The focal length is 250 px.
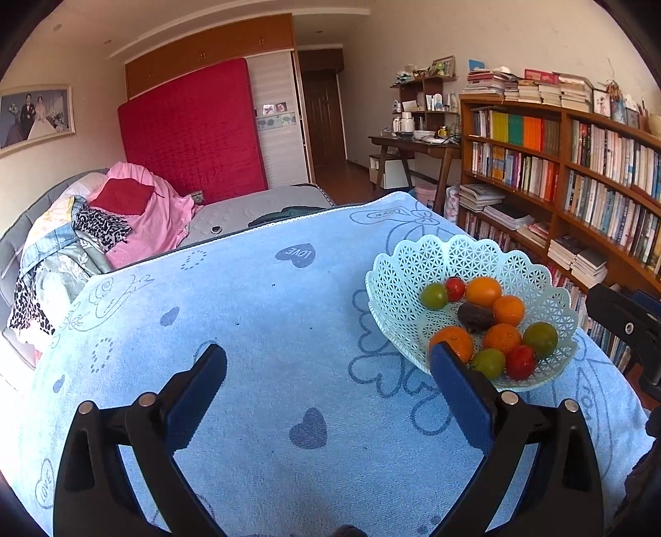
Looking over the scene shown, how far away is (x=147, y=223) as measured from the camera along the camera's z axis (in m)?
1.212

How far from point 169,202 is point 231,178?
48.12 inches

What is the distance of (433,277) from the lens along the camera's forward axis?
11.12 inches

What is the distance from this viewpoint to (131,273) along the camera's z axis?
1.366ft

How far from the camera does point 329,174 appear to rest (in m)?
4.161

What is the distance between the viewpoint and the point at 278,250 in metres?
0.420

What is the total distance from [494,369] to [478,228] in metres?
1.741

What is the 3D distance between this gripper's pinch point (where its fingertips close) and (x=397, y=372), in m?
0.112

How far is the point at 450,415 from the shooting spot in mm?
161

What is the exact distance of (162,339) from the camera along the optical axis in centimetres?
26.5

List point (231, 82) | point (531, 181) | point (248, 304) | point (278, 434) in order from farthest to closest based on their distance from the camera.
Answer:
point (231, 82) → point (531, 181) → point (248, 304) → point (278, 434)

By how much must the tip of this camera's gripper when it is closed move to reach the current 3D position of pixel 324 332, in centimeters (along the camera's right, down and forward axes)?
(-0.3, 2.7, 13.0)

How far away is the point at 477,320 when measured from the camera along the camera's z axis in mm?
206

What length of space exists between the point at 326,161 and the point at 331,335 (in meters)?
5.324

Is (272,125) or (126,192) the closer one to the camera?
(126,192)

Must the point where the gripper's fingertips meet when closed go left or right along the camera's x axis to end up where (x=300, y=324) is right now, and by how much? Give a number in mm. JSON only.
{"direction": "left", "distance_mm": 30}

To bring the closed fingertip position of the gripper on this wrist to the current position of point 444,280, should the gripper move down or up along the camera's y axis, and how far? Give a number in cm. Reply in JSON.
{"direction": "up", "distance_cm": 2.5}

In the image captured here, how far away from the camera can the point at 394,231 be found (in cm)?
40.5

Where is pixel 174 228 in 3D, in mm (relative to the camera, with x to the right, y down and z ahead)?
(-1056, -304, 1507)

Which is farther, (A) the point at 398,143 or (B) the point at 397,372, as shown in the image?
(A) the point at 398,143

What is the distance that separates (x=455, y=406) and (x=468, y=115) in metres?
1.846

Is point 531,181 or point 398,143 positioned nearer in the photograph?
point 531,181

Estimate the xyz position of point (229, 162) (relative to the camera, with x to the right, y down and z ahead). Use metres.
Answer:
(-1.139, -1.276, 2.581)

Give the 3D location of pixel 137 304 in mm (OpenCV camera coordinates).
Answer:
(-307, 51, 325)

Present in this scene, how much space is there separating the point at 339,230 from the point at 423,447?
36.8 centimetres

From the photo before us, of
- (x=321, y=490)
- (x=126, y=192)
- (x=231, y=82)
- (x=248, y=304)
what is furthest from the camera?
(x=231, y=82)

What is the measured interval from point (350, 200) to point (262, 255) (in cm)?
259.9
